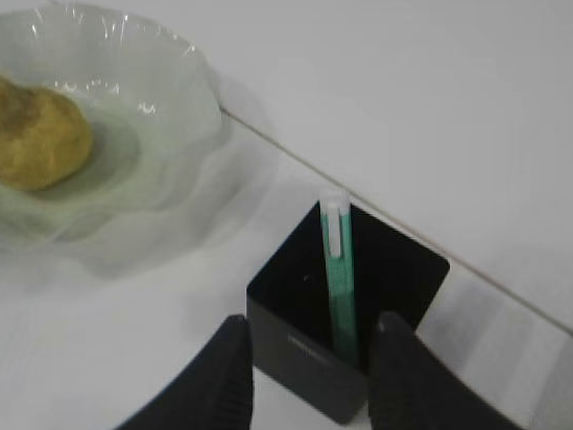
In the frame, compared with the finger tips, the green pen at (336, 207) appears higher.
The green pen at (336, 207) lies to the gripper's right.
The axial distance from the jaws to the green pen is 0.126 m.
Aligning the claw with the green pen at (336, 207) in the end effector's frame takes 0.015 m to the right and 0.022 m down.
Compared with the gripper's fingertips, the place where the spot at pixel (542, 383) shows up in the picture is lower.
